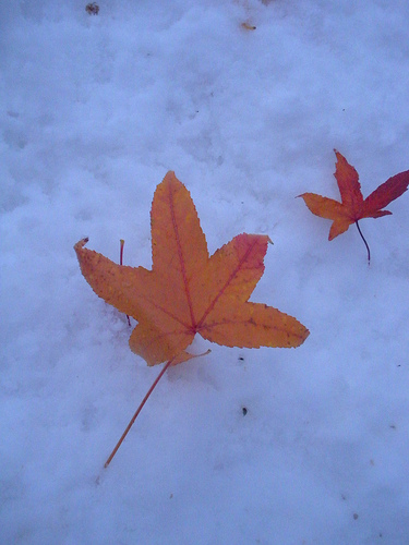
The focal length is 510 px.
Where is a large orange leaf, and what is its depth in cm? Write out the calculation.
Location: (190, 286)
Endpoints: (81, 240), (303, 338)
Span in the image = sqrt((303 - 81)^2 + (338 - 240)^2) = 243 px
Real span: about 12.8 cm
Distance = focal length * real span / span in the image = 510 * 12.8 / 243 = 26.9 cm
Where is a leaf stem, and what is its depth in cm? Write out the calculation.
Location: (136, 413)
Endpoints: (104, 467), (172, 359)
Span in the image = sqrt((172 - 104)^2 + (467 - 359)^2) = 128 px
Real span: about 6.9 cm
Distance = focal length * real span / span in the image = 510 * 6.9 / 128 = 27.5 cm
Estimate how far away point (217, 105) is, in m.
0.341
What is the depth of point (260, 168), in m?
0.336
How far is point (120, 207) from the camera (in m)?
0.324
